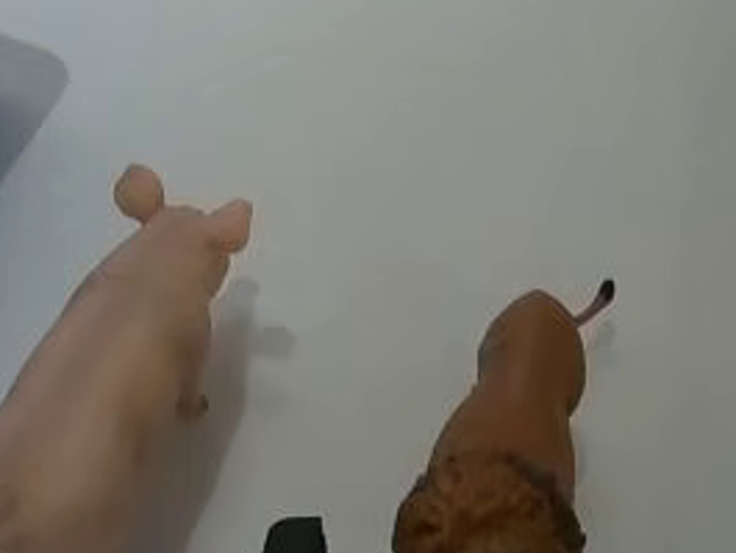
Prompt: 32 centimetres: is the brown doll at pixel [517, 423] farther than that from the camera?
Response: no

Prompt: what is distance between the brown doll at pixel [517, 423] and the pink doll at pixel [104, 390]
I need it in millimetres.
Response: 76 millimetres

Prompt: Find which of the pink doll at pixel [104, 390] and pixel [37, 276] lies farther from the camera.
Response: pixel [37, 276]

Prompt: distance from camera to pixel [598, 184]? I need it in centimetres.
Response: 31.5 centimetres

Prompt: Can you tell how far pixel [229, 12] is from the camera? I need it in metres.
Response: 0.348 metres

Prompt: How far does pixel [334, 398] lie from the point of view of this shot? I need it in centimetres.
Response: 26.5 centimetres

